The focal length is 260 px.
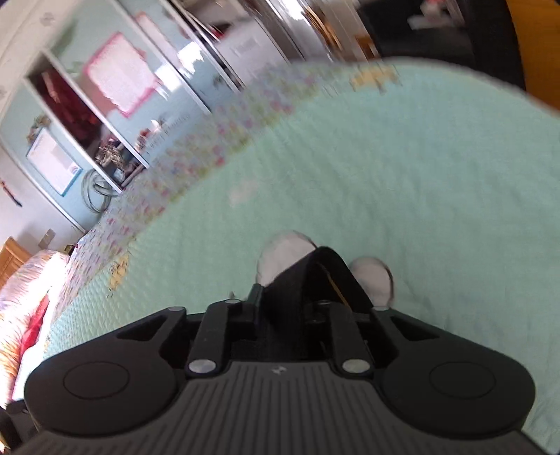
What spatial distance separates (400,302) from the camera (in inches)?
4.56

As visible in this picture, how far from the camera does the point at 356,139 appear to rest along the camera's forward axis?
0.23m

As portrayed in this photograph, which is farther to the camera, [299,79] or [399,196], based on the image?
[299,79]

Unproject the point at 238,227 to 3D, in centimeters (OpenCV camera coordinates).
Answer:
(-4.1, -0.1, 25.3)

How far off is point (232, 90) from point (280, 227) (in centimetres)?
185.2

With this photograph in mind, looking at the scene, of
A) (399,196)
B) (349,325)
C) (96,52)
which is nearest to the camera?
(349,325)

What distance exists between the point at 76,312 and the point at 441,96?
2.551 feet

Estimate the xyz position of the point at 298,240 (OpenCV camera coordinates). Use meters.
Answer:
(0.013, 0.009, 0.190)

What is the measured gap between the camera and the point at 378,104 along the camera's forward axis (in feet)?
0.80

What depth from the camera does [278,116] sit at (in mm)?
413

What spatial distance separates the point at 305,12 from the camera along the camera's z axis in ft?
9.54

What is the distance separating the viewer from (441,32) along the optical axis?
24.23 inches

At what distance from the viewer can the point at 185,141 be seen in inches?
34.62

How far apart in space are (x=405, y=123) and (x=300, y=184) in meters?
0.11

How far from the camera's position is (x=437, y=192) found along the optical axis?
0.454 feet

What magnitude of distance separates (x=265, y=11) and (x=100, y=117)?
2.79 metres

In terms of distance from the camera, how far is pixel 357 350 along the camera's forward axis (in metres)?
0.06

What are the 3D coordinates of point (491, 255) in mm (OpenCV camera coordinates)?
(101, 13, 95)

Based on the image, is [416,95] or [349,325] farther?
[416,95]

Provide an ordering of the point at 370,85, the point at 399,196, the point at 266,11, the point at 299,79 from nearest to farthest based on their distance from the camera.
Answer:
the point at 399,196 → the point at 370,85 → the point at 299,79 → the point at 266,11

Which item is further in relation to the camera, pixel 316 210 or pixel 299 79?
pixel 299 79

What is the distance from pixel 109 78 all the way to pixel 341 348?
2188mm

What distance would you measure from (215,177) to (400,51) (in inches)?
37.27
